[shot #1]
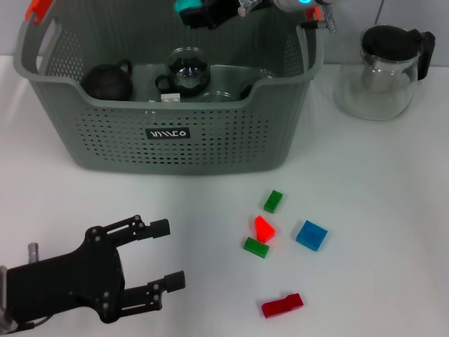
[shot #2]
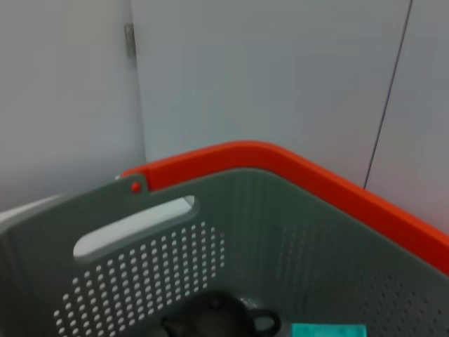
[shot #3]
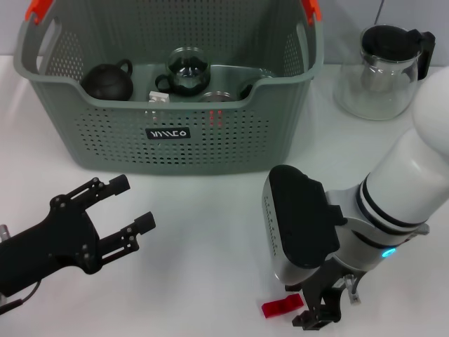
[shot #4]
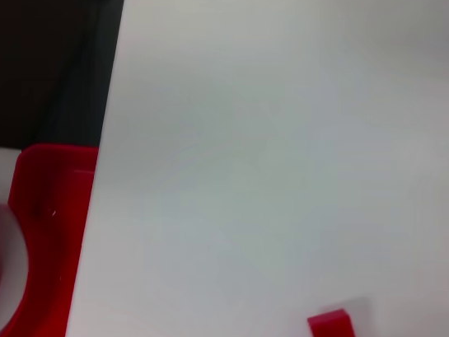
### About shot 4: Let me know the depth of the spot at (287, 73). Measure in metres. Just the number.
0.237

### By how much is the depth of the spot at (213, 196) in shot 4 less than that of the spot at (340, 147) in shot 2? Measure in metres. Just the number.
0.171

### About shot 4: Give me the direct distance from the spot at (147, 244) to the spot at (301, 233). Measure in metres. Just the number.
0.067

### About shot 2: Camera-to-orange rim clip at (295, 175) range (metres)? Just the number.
0.371

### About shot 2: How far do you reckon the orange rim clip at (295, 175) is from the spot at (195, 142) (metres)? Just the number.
0.248

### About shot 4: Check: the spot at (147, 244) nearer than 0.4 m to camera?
yes

